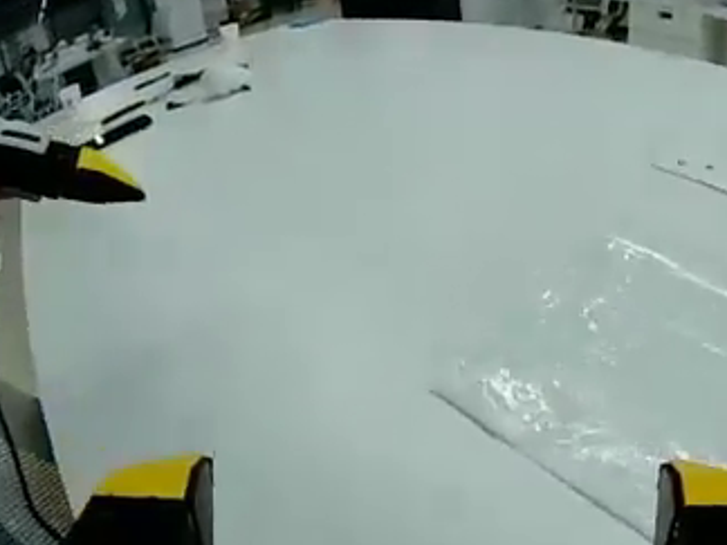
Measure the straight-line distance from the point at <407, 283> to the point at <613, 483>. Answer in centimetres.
19.9 cm

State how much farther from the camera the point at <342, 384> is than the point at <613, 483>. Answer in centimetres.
8.5 cm

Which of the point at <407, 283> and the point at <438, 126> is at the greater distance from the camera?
the point at <438, 126>

